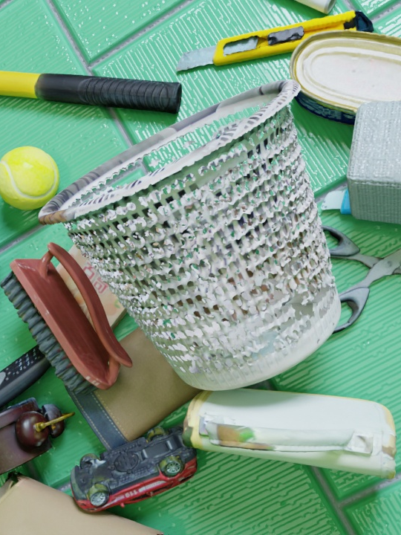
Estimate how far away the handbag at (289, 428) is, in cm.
54.6
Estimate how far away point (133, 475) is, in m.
0.607
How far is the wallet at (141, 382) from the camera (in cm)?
66.1
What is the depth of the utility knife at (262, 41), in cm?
67.0
